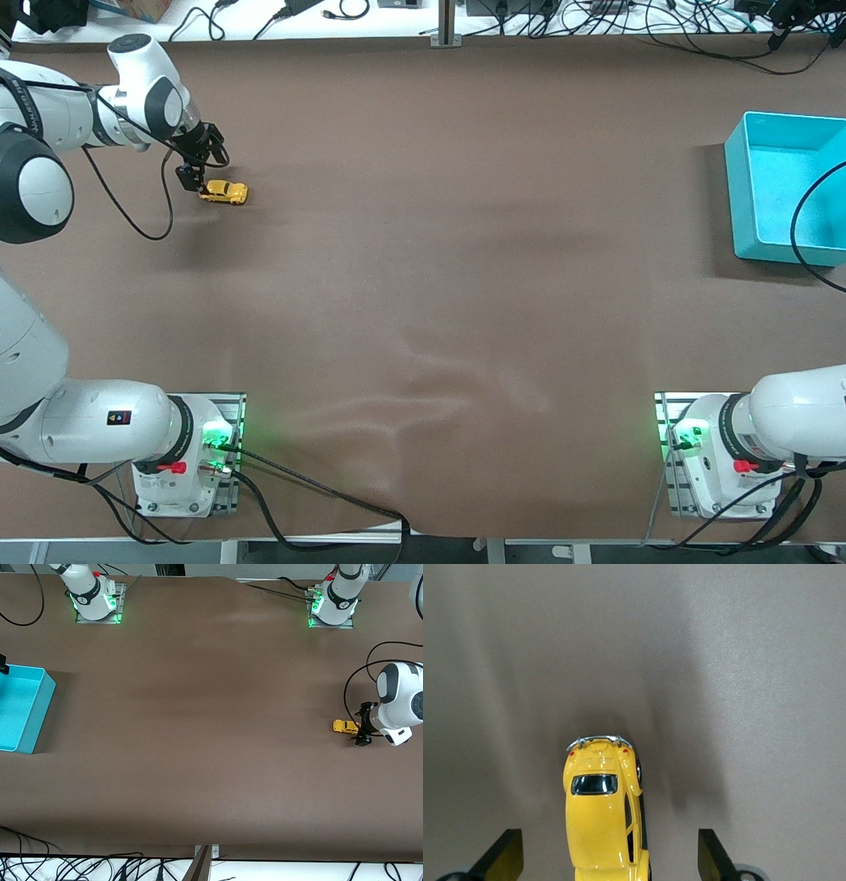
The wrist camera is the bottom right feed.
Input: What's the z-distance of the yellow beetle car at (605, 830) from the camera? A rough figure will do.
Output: Approx. 16 centimetres.
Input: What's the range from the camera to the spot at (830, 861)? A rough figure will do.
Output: Approx. 18 centimetres.
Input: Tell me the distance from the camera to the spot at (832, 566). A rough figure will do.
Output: Approx. 16 centimetres.
